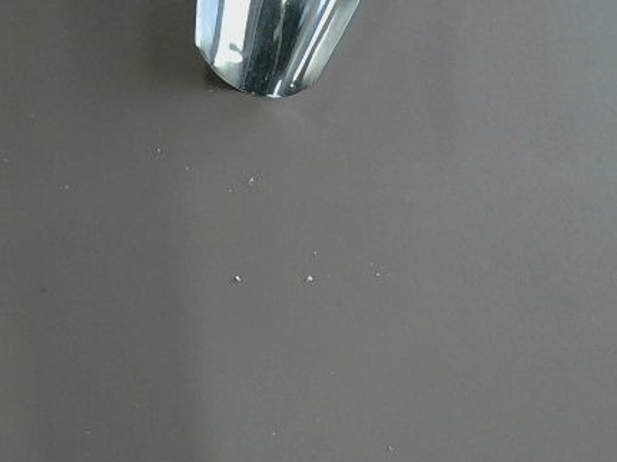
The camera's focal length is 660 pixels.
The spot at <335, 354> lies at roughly 0.369 m from the camera.
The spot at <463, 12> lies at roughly 0.366 m from the camera.
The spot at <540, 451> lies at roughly 0.374 m from the camera.
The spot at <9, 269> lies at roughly 0.362 m from the camera.
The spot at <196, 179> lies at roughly 0.364 m from the camera.
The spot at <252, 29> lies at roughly 0.345 m from the camera.
